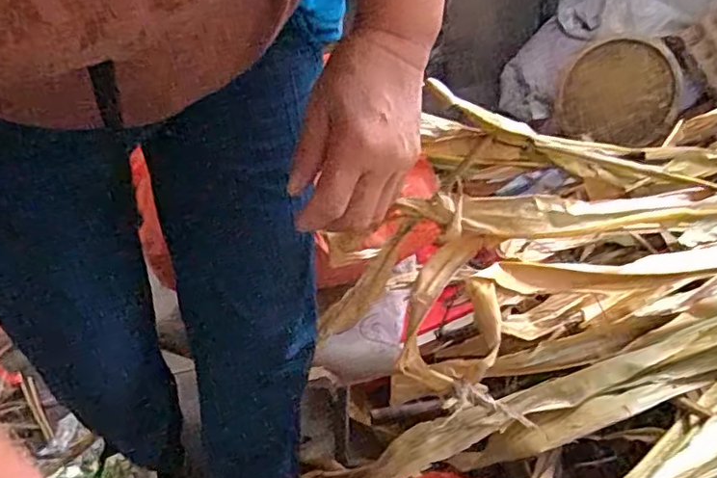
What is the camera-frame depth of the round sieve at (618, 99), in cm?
154.3
